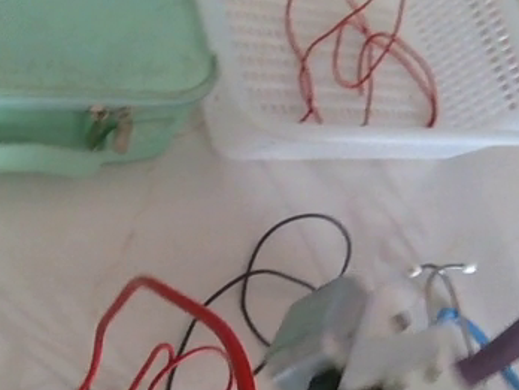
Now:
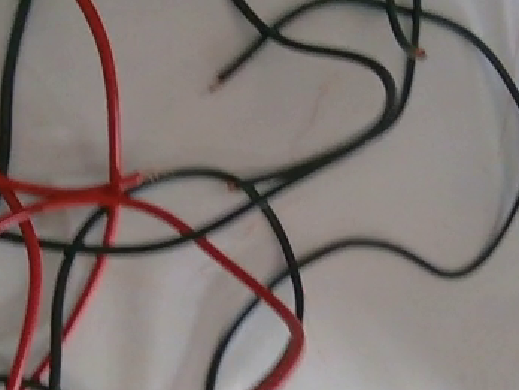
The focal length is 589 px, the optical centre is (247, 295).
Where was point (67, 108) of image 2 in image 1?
out of view
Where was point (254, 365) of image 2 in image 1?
out of view
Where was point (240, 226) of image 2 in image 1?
out of view
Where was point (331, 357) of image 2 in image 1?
out of view
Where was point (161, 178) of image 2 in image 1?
out of view
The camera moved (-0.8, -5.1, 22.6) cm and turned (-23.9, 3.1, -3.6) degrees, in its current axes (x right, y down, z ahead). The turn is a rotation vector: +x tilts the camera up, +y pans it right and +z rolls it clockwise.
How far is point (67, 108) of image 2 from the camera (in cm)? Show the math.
In image 1: out of view, so can't triangulate
Depth ≈ 16.9 cm
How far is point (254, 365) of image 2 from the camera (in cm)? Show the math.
In image 1: out of view, so can't triangulate
Depth ≈ 21.1 cm
